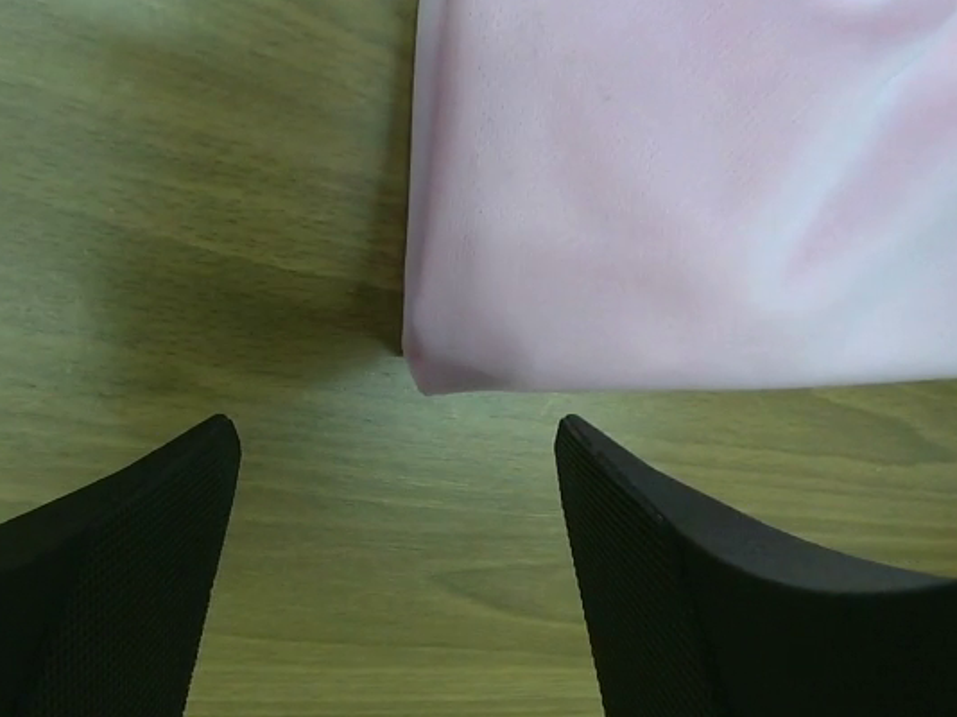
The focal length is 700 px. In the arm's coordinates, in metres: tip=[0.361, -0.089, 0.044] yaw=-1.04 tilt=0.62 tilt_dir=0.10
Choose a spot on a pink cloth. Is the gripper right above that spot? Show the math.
Pink cloth: at (701, 120)
Going straight down, the gripper lands at: (363, 384)
Offset right in the picture ≈ 0.073 m
Offset up in the picture ≈ 0.063 m
Picture right, in the arm's axes = (cos(yaw), sin(yaw)) = (cos(-1.04), sin(-1.04)) = (0.506, -0.862)
Picture up, in the arm's axes = (-sin(yaw), cos(yaw)) = (0.862, 0.506)
Move = offset right × picture right + offset up × picture up = 0.073 × (0.506, -0.862) + 0.063 × (0.862, 0.506) = (0.091, -0.031) m
New position = tip + move = (0.361, -0.089) + (0.091, -0.031) = (0.452, -0.120) m
Length of the move = √(0.091² + (-0.031)²) = 0.096 m
Lined up (within 0.02 m)? 0.096 ≥ 0.02, so no
